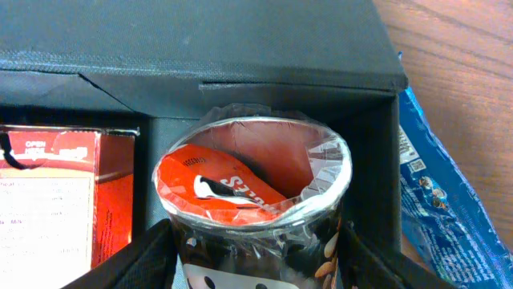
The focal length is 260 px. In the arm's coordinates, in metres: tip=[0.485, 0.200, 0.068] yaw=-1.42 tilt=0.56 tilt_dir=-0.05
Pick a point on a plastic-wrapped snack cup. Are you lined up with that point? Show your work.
Plastic-wrapped snack cup: at (252, 193)
Where the gripper would land: (253, 239)
Error right in the picture: about -0.002 m
Error up in the picture: about 0.018 m
Picture right, in the arm's axes = (cos(yaw), sin(yaw)) = (cos(-1.42), sin(-1.42)) = (0.150, -0.989)
Picture up, in the arm's axes = (-sin(yaw), cos(yaw)) = (0.989, 0.150)
Move = error right * picture right + error up * picture up = -0.002 * (0.150, -0.989) + 0.018 * (0.989, 0.150) = (0.018, 0.005) m
Target = tip + move = (0.485, 0.200) + (0.018, 0.005) = (0.503, 0.205) m
Distance to move = sqrt(0.018^2 + 0.005^2) = 0.019 m
Lined up (within 0.02 m)? 0.019 < 0.02, so yes
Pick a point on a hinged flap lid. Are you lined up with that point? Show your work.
Hinged flap lid: at (192, 36)
Where the gripper would land: (253, 239)
Error right in the picture: about -0.025 m
Error up in the picture: about 0.077 m
Picture right, in the arm's axes = (cos(yaw), sin(yaw)) = (cos(-1.42), sin(-1.42)) = (0.150, -0.989)
Picture up, in the arm's axes = (-sin(yaw), cos(yaw)) = (0.989, 0.150)
Move = error right * picture right + error up * picture up = -0.025 * (0.150, -0.989) + 0.077 * (0.989, 0.150) = (0.072, 0.036) m
Target = tip + move = (0.485, 0.200) + (0.072, 0.036) = (0.557, 0.236) m
Distance to move = sqrt(0.072^2 + 0.036^2) = 0.080 m
Lined up (within 0.02 m)? 0.080 >= 0.02, so no
